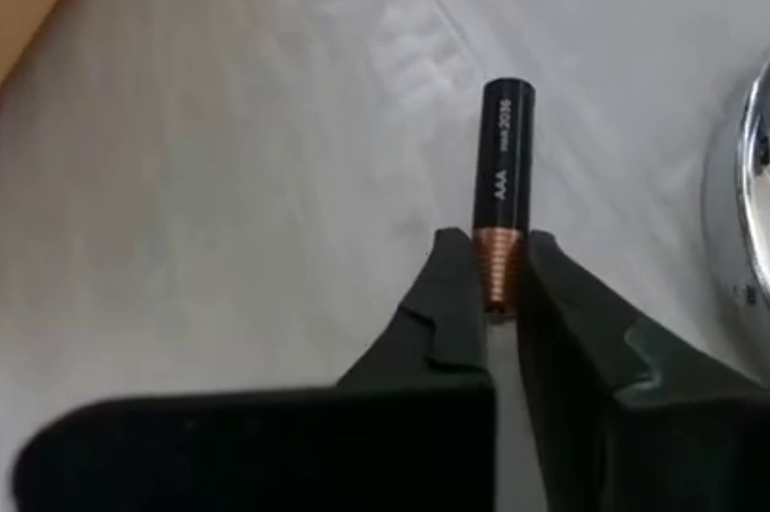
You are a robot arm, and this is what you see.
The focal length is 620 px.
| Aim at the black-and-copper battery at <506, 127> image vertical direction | up |
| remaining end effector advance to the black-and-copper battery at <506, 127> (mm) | 15 |
